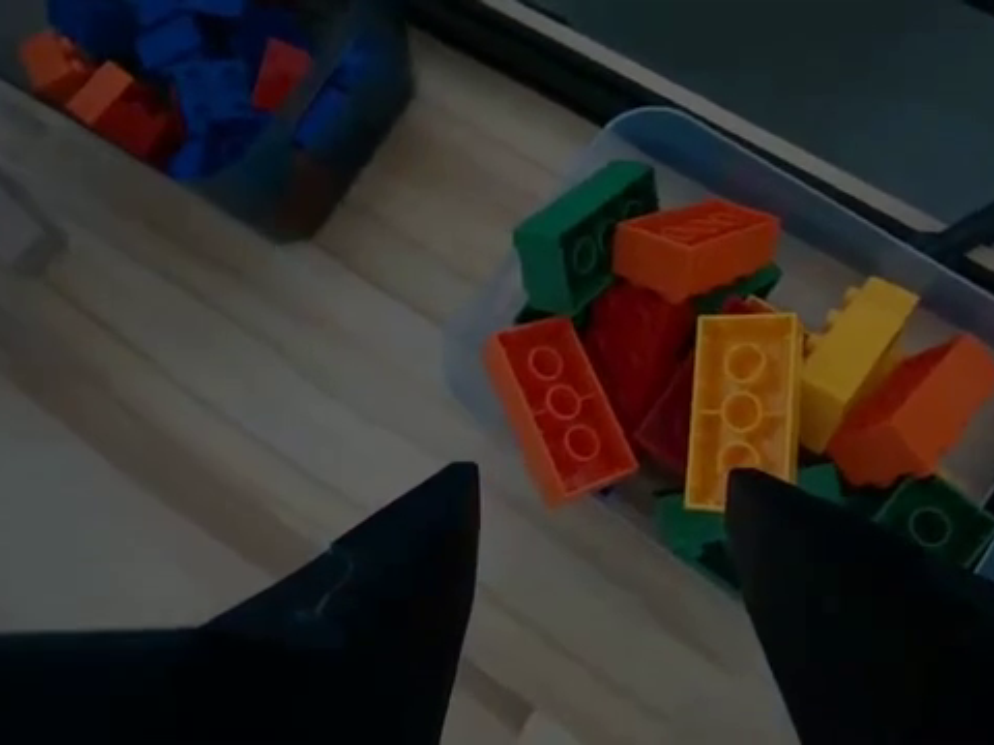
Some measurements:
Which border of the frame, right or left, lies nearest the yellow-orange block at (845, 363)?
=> right
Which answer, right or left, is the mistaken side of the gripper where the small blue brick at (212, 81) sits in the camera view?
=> right
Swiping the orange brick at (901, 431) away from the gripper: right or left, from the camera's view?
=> right
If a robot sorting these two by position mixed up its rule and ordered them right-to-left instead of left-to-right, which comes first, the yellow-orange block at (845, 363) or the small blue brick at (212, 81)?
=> the yellow-orange block
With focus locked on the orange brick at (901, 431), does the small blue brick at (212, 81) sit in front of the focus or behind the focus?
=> behind the focus
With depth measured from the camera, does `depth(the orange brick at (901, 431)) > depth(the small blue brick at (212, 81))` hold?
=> no
